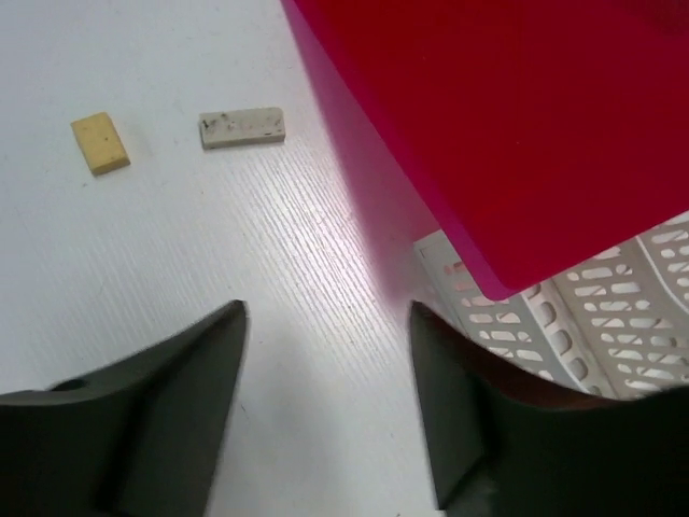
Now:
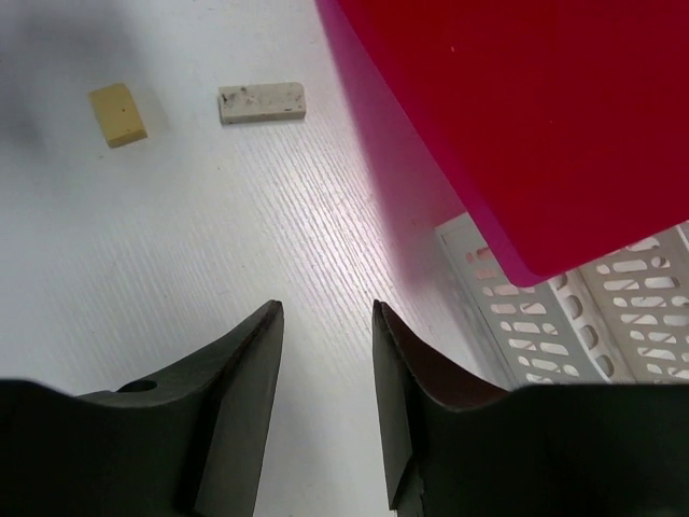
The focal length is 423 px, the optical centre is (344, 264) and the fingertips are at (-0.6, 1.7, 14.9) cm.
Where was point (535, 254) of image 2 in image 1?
[506, 267]
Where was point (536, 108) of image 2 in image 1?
[502, 127]
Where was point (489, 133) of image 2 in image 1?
[458, 153]
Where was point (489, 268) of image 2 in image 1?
[466, 280]
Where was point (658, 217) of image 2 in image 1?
[617, 229]
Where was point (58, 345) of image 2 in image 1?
[46, 372]
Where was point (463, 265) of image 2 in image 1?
[442, 278]
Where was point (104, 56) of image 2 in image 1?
[86, 86]
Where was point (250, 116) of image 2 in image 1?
[231, 141]
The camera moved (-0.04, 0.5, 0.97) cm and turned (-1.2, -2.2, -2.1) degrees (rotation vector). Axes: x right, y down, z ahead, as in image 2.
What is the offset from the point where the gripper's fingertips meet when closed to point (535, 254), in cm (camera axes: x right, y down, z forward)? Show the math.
Same point in image 1: (506, 267)
Lens distortion: small
Corrected for the turn = (506, 267) rotated by (1.2, 2.2, 2.1) degrees = (525, 264)
Shift in x = 525 - 535 = -10 px
Pixels from centre = 525 - 344 = 181 px
Depth = (focal length * move right - pixels from centre * move ahead) / shift = (423 * (-0.04) - 181 * 0.97) / (-10) = (-16.92 - 175.57) / (-10) = -192.49 / (-10) = 19.2 cm
Right of the camera = (x - centre x) * depth / focal length = (535 - 344) * 19.2 / 423 = 8.7 cm
Down from the camera = (y - centre y) * depth / focal length = (254 - 264) * 19.2 / 423 = -0.5 cm
From the fingertips = (right, down, depth) - fingertips = (8.7, -0.5, 19.2) - (-0.6, 1.7, 14.9) = (9.3, -2.2, 4.3) cm
Would the fingertips close on that exact spot? no
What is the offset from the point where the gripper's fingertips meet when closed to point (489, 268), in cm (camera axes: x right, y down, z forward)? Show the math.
Same point in image 1: (466, 280)
Lens distortion: small
Corrected for the turn = (466, 280) rotated by (1.2, 2.2, 2.1) degrees = (483, 276)
Shift in y = 276 - 268 = 8 px, too small to triangulate
Depth by eye ~ 24.6 cm
Right of the camera = (x - centre x) * depth / focal length = (489 - 344) * 24.6 / 423 = 8.4 cm
Down from the camera = (y - centre y) * depth / focal length = (268 - 264) * 24.6 / 423 = 0.2 cm
From the fingertips = (right, down, depth) - fingertips = (8.4, 0.2, 24.6) - (-0.6, 1.7, 14.9) = (9.0, -1.5, 9.7) cm
Would the fingertips close on that exact spot? no
